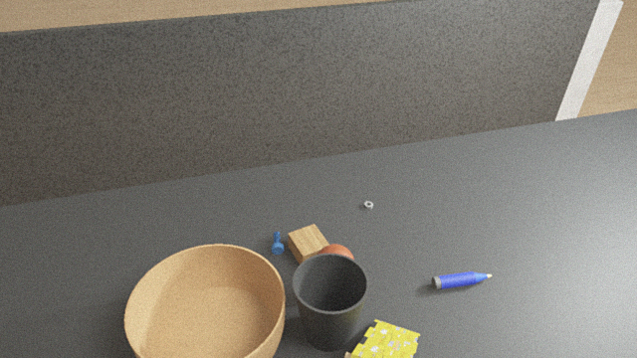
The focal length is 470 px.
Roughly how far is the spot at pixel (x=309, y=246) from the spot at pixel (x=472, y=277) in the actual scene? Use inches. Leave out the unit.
9
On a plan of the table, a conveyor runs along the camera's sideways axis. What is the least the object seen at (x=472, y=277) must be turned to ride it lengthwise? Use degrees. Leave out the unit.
10
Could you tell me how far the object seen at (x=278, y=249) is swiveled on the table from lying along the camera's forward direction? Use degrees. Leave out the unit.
7
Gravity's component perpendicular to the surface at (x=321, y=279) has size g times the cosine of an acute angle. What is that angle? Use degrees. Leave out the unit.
82
